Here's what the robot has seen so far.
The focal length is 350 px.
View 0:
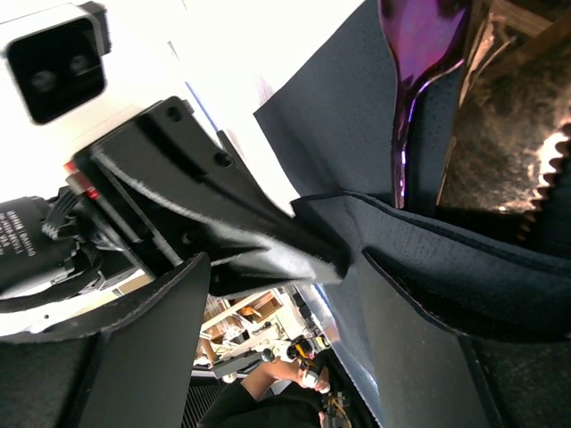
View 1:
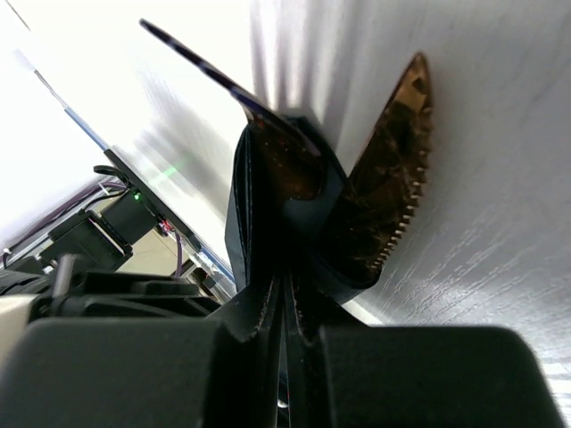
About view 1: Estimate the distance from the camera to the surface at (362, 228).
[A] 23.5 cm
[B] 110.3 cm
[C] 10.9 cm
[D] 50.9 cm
[C] 10.9 cm
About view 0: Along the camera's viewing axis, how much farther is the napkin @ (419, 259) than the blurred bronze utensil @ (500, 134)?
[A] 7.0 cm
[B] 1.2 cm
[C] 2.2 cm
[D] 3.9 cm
[D] 3.9 cm
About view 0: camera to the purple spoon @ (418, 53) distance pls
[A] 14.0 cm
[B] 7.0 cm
[B] 7.0 cm
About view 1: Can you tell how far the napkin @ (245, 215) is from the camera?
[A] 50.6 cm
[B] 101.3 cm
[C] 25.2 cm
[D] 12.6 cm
[D] 12.6 cm
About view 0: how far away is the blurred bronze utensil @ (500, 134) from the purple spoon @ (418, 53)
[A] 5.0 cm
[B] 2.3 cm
[B] 2.3 cm
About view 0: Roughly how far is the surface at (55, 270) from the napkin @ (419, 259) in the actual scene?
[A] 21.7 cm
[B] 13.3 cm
[A] 21.7 cm
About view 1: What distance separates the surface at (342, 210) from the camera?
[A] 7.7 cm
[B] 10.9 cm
[B] 10.9 cm
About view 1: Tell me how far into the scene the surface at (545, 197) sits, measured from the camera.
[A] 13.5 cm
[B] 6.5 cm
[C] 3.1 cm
[B] 6.5 cm
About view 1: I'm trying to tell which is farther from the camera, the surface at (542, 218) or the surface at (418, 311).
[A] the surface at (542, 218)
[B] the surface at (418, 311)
[B] the surface at (418, 311)
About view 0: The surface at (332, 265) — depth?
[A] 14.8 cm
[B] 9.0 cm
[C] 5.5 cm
[A] 14.8 cm
